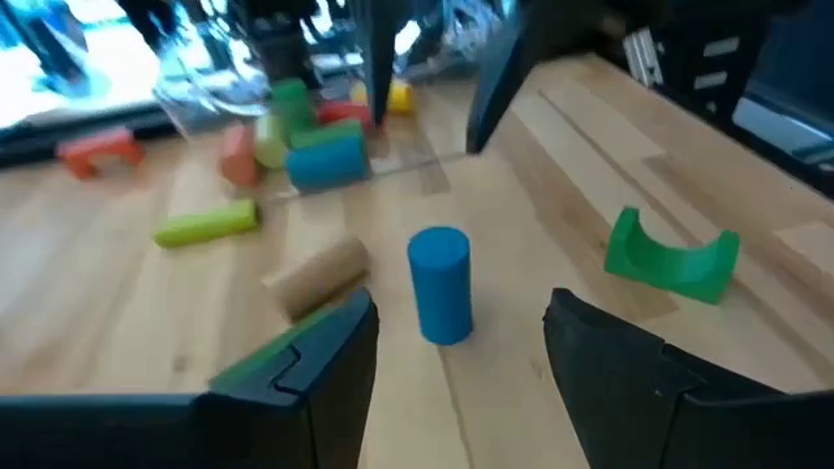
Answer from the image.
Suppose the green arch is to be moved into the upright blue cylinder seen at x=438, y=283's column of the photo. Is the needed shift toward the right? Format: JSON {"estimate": "no"}
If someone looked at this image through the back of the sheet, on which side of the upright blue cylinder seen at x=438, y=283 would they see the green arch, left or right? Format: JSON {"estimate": "left"}
